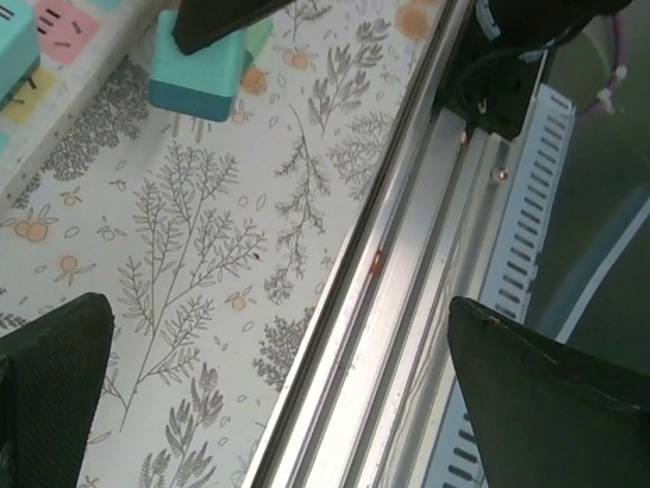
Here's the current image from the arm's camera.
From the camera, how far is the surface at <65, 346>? 0.112 m
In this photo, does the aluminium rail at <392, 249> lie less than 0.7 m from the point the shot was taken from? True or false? true
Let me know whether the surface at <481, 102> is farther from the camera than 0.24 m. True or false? true
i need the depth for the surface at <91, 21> 0.290 m
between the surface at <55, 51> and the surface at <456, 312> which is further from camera the surface at <55, 51>
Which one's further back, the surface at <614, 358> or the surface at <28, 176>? the surface at <614, 358>
